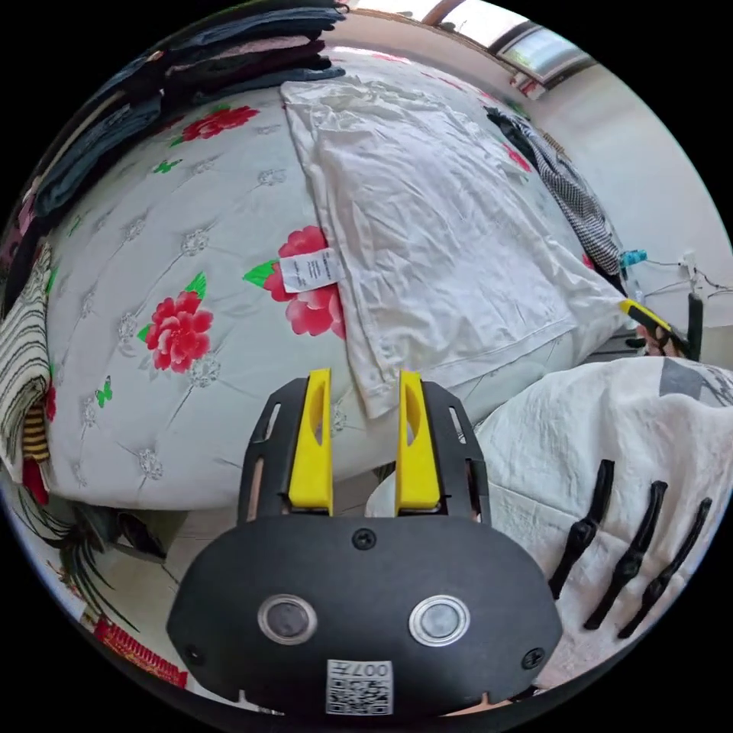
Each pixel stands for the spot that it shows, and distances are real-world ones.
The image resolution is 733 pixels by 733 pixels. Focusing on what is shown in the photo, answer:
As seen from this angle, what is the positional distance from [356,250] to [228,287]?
12.8 centimetres

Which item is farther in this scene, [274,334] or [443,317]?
[443,317]

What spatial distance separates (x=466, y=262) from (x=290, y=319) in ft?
0.706

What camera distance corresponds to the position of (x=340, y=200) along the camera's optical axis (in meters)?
0.193

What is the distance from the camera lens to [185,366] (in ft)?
0.496

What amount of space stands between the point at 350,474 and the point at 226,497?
0.408 ft

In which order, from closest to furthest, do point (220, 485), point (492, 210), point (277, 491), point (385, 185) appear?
1. point (277, 491)
2. point (220, 485)
3. point (385, 185)
4. point (492, 210)

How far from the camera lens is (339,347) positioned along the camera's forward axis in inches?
7.34

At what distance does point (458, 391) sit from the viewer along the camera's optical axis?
21.1cm

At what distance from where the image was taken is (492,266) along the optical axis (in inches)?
9.37

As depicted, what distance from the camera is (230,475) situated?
0.517 feet

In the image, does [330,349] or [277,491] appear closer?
[277,491]

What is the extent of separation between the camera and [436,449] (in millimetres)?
77

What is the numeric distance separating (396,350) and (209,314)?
0.178 m

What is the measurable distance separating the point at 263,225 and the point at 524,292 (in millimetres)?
342

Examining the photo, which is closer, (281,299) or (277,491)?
(277,491)

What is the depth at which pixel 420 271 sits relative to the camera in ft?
0.699

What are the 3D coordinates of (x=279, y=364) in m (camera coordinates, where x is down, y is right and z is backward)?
(-0.007, -0.076, -0.173)

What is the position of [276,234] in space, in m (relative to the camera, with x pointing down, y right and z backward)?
(-0.137, -0.092, -0.176)

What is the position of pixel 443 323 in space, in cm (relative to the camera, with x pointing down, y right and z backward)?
(-5.1, 7.8, -21.2)

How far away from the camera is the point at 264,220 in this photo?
0.173 meters

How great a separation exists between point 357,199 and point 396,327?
0.520ft

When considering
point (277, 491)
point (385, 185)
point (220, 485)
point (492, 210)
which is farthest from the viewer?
point (492, 210)
